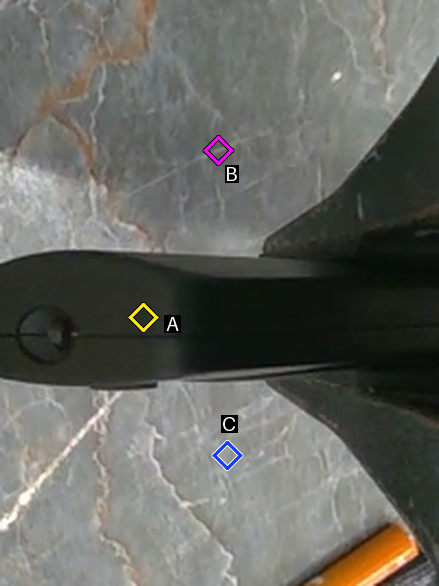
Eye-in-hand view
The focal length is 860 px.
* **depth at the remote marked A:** 8.2 cm
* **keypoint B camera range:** 17.0 cm
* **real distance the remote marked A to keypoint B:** 9.3 cm
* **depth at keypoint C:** 20.5 cm
